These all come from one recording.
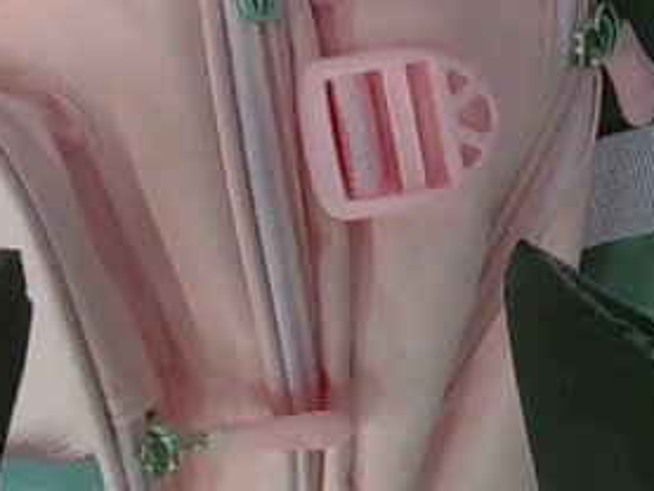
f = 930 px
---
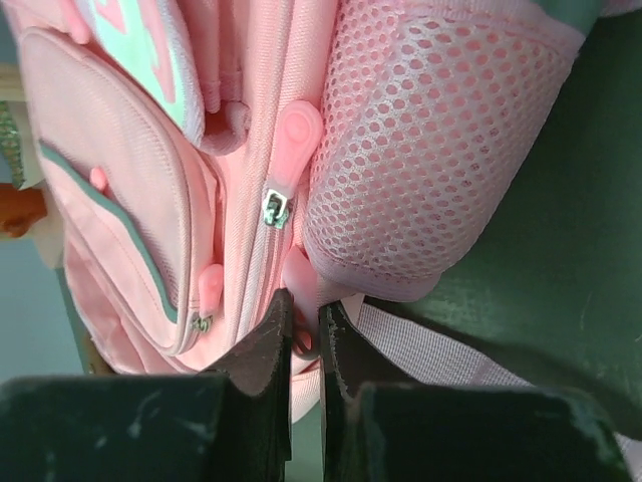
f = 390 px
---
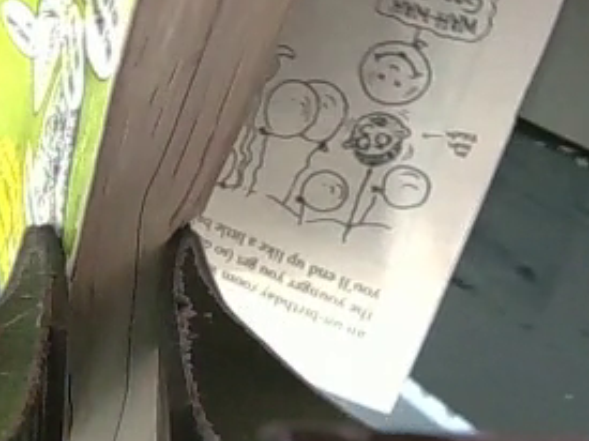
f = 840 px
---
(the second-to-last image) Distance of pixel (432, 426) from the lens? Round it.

3 cm

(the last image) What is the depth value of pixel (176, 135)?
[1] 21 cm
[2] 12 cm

2

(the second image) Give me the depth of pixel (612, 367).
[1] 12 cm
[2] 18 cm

1

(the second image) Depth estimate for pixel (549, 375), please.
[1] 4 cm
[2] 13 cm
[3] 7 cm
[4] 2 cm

2

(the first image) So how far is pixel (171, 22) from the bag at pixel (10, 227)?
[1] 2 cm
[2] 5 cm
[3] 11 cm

2

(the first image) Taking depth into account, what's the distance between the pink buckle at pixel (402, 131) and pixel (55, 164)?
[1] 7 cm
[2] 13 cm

1

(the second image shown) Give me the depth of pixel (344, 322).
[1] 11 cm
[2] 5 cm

1

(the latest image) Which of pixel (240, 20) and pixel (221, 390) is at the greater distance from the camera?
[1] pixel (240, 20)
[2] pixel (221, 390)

1

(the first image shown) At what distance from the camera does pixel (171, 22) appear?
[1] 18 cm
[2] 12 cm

1

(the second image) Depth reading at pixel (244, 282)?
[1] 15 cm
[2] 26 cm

1

